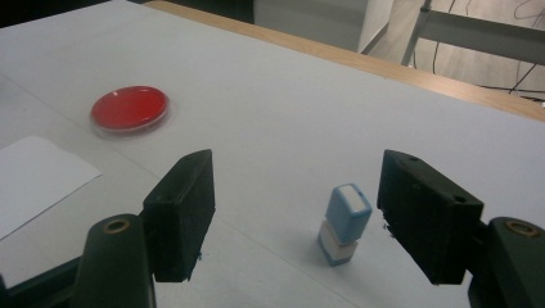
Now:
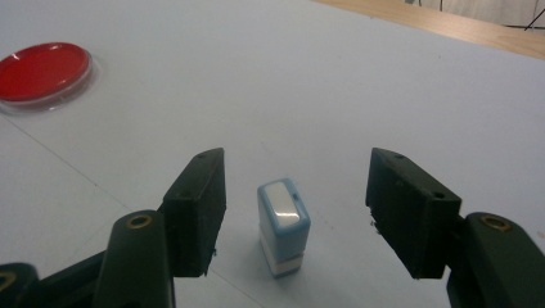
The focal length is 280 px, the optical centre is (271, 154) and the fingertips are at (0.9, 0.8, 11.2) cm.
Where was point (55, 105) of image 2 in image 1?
[140, 135]
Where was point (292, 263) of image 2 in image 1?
[349, 251]
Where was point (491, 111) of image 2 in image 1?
[486, 153]
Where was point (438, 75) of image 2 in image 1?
[442, 124]
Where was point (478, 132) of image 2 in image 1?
[478, 168]
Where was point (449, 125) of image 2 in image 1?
[454, 161]
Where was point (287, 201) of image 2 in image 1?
[355, 196]
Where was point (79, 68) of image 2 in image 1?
[159, 108]
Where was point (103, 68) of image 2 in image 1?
[175, 110]
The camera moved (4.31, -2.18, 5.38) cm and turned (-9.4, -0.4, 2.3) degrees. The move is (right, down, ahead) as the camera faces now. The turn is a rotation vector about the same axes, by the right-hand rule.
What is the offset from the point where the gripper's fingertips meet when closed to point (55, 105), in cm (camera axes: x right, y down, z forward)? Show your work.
Match in image 1: (140, 135)
Lens distortion: small
Corrected for the turn = (140, 135) rotated by (9.4, 0.4, -2.3) degrees = (138, 93)
Parallax in x = 138 - 55 = 83 px
Pixels from centre = 138 - 271 = -133 px
Depth = (focal length * move right - pixels from centre * move ahead) / parallax = (280 * 4.31 - (-133) * 5.38) / 83 = (1206.8 - (-715.54)) / 83 = 1922.34 / 83 = 23.2 cm
Right of the camera = (x - centre x) * depth / focal length = (55 - 271) * 23.2 / 280 = -17.9 cm
Down from the camera = (y - centre y) * depth / focal length = (105 - 154) * 23.2 / 280 = -4.1 cm
Offset = (right, down, depth) - fingertips = (-17.9, -4.1, 23.2) - (0.9, 0.8, 11.2) = (-18.8, -4.9, 12.0) cm
Between the fingers? no
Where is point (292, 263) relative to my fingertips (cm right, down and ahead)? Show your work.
Match in image 1: (349, 251)
Lens distortion: small
Corrected for the turn = (349, 251) rotated by (9.4, 0.4, -2.3) degrees = (351, 199)
Parallax in y = 199 - 263 = -64 px
Pixels from centre = 199 - 154 = 45 px
Depth = (focal length * move down - pixels from centre * move ahead) / parallax = (280 * (-2.18) - 45 * 5.38) / (-64) = (-610.4 - 242.1) / (-64) = -852.5 / (-64) = 13.3 cm
Right of the camera = (x - centre x) * depth / focal length = (292 - 271) * 13.3 / 280 = 1.0 cm
Down from the camera = (y - centre y) * depth / focal length = (263 - 154) * 13.3 / 280 = 5.2 cm
Offset = (right, down, depth) - fingertips = (1.0, 5.2, 13.3) - (0.9, 0.8, 11.2) = (0.1, 4.4, 2.1) cm
Between the fingers? no
